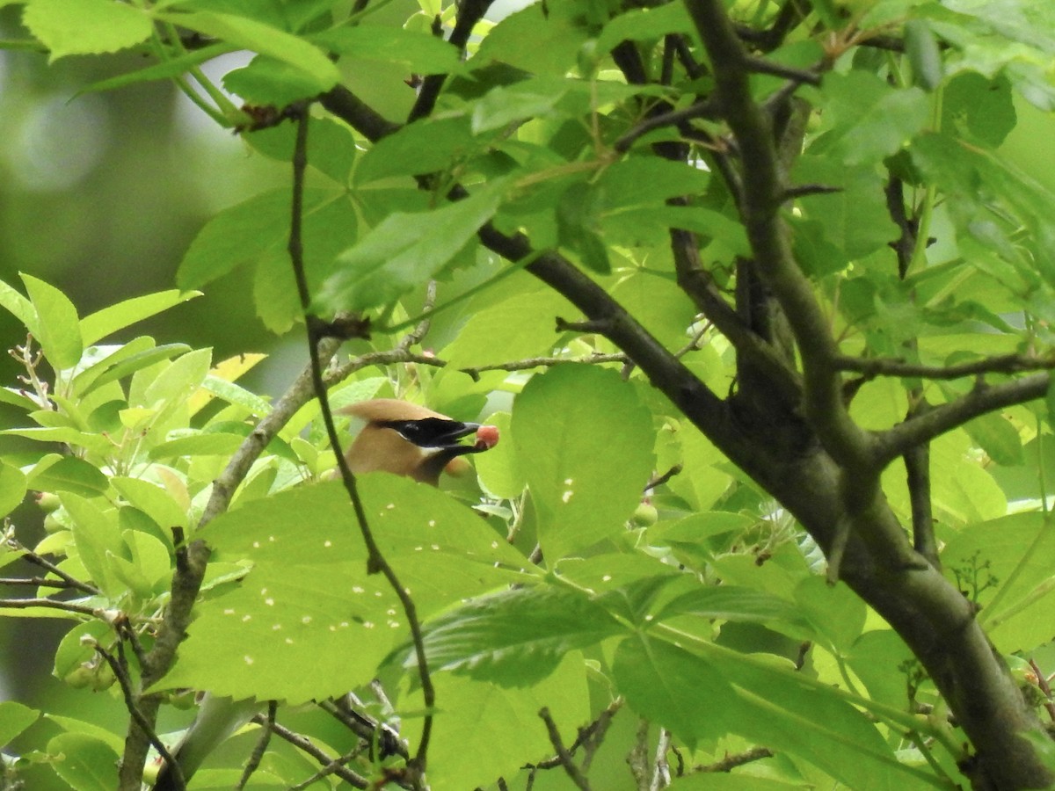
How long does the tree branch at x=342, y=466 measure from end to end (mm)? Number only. 178
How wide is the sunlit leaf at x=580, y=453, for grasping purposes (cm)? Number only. 3.8
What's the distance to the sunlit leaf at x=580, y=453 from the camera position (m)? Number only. 0.564
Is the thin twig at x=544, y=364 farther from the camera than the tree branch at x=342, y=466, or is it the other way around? thin twig
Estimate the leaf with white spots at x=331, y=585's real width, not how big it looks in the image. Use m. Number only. 0.057
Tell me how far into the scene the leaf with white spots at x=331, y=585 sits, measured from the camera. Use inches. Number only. 22.1
